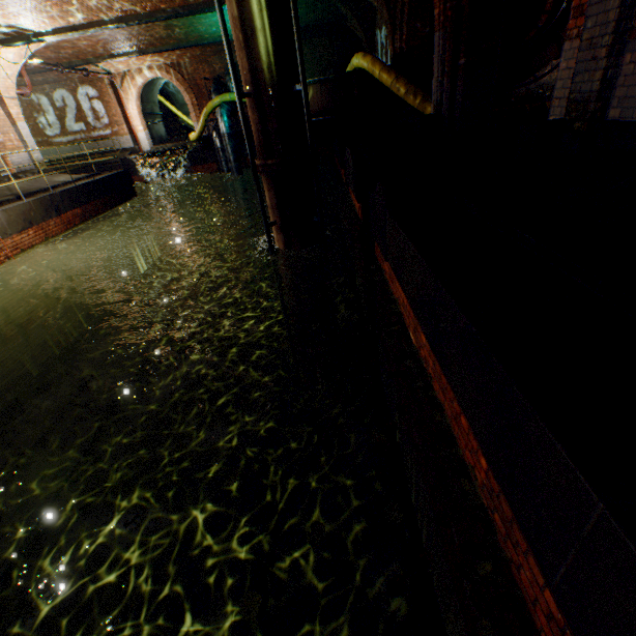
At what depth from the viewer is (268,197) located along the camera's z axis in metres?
6.55

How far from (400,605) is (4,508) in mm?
8113

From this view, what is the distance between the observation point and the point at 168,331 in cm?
1265

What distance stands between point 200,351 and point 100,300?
4.93 meters

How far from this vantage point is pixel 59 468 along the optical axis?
775cm

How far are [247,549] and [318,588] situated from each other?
1.51m

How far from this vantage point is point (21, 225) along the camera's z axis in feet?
31.8

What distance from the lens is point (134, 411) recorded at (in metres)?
9.29

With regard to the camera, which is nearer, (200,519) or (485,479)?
(485,479)

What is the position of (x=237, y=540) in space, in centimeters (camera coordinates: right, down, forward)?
(-149, 412, 613)

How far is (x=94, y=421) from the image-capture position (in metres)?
8.93

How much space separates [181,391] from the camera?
9.96 meters

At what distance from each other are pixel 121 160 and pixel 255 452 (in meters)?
19.9

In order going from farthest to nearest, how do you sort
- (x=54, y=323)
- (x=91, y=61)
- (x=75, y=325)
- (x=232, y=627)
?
(x=91, y=61)
(x=75, y=325)
(x=54, y=323)
(x=232, y=627)

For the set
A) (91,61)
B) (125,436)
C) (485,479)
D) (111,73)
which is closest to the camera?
(485,479)

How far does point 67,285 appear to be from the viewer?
11.2 metres

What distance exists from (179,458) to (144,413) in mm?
2301

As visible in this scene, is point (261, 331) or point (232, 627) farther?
point (261, 331)

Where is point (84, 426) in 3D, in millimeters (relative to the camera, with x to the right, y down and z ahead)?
(-6216, 2880, 8792)

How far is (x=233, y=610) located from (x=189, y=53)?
23.7 metres

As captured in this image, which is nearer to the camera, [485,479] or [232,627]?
[485,479]

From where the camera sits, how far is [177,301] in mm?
14491

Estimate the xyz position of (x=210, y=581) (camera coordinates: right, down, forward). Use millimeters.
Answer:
(-1841, 4526, 5672)
